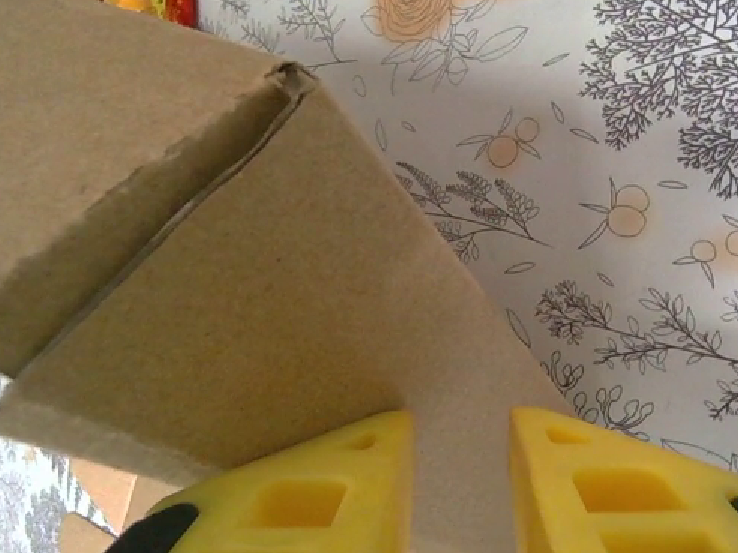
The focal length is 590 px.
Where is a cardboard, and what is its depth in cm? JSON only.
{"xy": [210, 285], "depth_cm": 6.5}
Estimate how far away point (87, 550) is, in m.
0.335
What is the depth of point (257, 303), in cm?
7.0
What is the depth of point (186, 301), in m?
0.064
